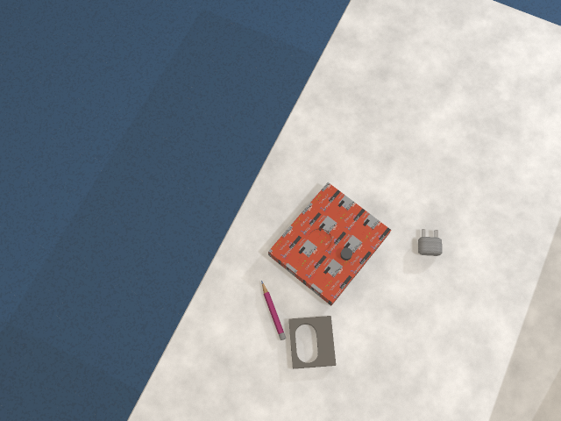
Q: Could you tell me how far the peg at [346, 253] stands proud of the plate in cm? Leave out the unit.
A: 1.2
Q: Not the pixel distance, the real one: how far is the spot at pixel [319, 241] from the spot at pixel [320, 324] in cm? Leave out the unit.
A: 13.9
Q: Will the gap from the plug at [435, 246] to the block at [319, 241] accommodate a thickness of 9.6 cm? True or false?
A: false
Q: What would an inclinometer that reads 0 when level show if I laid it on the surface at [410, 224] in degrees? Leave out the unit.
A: 0
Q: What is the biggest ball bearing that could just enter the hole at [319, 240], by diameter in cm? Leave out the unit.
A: 4.1
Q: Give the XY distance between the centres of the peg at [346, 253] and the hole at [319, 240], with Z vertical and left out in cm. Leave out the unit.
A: 5.1
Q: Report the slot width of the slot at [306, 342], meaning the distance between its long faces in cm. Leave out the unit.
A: 3.5
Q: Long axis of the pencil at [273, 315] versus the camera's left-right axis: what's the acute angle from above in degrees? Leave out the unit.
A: 69
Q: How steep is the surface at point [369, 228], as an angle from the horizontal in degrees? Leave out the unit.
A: 0
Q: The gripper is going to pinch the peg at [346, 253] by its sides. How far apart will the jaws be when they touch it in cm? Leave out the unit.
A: 1.9
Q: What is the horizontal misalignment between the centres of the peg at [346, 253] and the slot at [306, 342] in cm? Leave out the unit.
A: 15.9
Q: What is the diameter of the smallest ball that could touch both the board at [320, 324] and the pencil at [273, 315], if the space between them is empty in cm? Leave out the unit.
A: 0.7
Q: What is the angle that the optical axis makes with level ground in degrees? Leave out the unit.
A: 71
